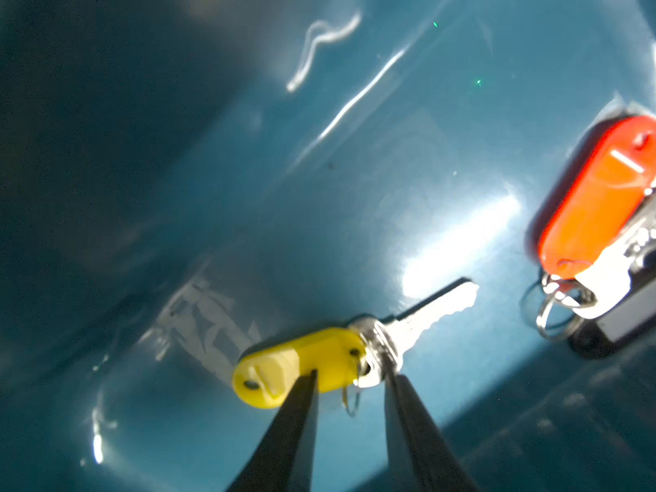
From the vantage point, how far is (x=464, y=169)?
80 mm

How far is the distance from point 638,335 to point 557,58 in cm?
9.4

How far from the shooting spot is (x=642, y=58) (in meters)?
0.071

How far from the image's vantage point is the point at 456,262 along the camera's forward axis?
89 millimetres

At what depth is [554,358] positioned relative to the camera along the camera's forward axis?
99 millimetres

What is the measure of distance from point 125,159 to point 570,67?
0.127 m

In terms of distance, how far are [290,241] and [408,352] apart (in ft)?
0.186

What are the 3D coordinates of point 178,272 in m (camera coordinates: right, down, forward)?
(-0.047, 0.008, 0.090)

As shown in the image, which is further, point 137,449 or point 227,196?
point 137,449

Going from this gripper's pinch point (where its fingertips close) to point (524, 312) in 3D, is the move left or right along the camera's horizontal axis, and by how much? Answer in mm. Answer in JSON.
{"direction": "right", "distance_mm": 64}

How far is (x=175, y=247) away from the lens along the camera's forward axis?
0.288 feet

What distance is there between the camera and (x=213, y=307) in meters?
0.094

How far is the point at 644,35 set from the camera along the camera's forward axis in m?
0.069

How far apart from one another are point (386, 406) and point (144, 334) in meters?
0.086

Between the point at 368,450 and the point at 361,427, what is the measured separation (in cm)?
1.2

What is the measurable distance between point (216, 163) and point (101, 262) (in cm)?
4.7

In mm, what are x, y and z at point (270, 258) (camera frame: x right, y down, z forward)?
(-18, 3, 89)

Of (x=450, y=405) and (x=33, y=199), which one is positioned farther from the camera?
(x=450, y=405)

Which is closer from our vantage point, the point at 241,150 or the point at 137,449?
the point at 241,150

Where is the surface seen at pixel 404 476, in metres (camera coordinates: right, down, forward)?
(0.021, 0.058, 0.074)

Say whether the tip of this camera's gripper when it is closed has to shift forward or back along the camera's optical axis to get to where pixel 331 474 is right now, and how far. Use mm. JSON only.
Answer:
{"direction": "forward", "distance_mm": 21}

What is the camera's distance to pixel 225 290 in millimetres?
92

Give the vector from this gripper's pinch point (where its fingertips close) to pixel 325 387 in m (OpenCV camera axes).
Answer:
(-0.007, -0.001, 0.002)

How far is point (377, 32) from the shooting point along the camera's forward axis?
0.070 metres

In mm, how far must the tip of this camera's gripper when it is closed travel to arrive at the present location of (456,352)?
43
